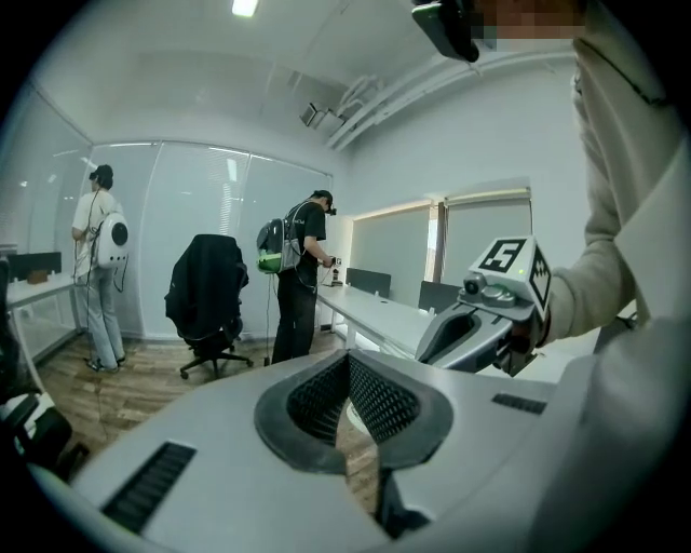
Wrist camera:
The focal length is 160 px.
[request] Is the chair at (205, 297) in front of the surface at (273, 305), as seen from the camera?
A) Yes
B) No
[reply] A
[request] Is the surface at (259, 311) in front of the surface at (325, 313), as seen from the camera?
A) No
B) Yes
[reply] B
[request] Is the surface at (220, 308) in front of the surface at (261, 318), as seen from the camera?
A) No
B) Yes
[reply] B
[request] Determine whether the surface at (475, 214) is positioned at a distance of less than 7 feet from the camera.
A) No
B) Yes
[reply] B
[request] how far away is the surface at (226, 265) from the camera in this shot
A) 5.0 feet
B) 3.2 feet
C) 2.0 feet
D) 7.8 feet
[reply] B
[request] Tell me the distance between the surface at (259, 311) and the chair at (205, 297).
A) 10.2 feet
B) 4.0 feet
C) 6.4 feet
[reply] B
